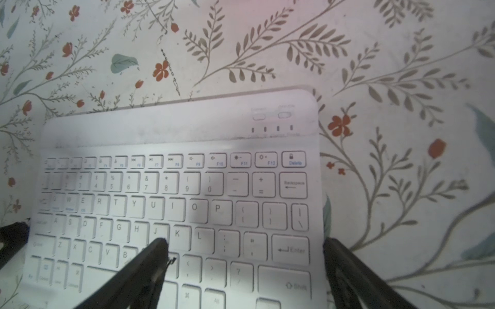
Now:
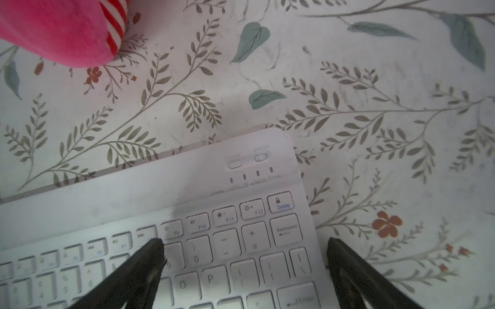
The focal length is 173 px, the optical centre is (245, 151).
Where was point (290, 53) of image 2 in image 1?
out of view
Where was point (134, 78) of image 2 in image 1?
out of view
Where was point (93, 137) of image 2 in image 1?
[270, 37]
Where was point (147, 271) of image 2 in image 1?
on the gripper
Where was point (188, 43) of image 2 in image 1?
out of view
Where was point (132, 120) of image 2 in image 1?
[315, 19]
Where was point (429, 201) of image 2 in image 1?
out of view
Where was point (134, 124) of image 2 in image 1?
[318, 23]
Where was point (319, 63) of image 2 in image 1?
out of view
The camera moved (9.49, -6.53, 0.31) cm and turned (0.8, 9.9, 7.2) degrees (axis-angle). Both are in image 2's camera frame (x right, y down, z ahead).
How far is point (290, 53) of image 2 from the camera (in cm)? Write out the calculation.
Match in image 1: out of view, so can't triangulate
Estimated depth ≈ 11.5 cm
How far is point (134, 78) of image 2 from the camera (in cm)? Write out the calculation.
Match in image 1: out of view, so can't triangulate
Estimated depth ≈ 12.4 cm
